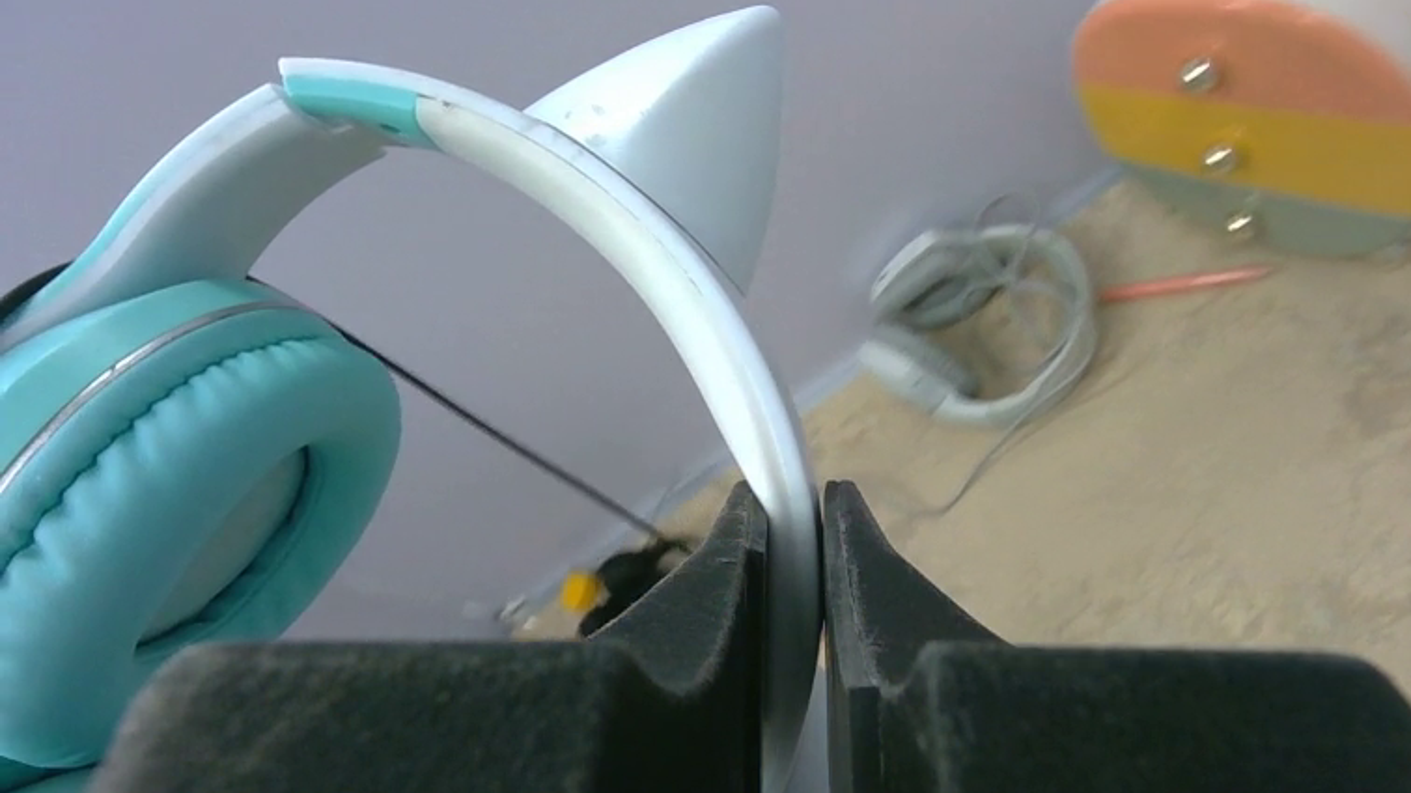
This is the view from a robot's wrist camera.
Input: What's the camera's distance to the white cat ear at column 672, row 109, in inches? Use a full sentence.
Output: Along the camera's viewing axis, the white cat ear at column 672, row 109 is 5.4 inches out.
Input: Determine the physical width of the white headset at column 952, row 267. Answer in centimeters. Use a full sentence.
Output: Side to side, the width of the white headset at column 952, row 267 is about 18.7 centimeters.
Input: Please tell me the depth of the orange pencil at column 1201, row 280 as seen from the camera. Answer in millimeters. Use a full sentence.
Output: The orange pencil at column 1201, row 280 is at a depth of 635 millimeters.
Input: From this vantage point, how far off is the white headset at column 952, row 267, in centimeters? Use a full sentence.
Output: The estimated depth of the white headset at column 952, row 267 from the camera is 72.2 centimeters.
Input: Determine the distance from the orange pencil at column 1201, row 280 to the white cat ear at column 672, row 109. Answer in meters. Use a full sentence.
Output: The Euclidean distance from the orange pencil at column 1201, row 280 to the white cat ear at column 672, row 109 measures 0.601 meters.
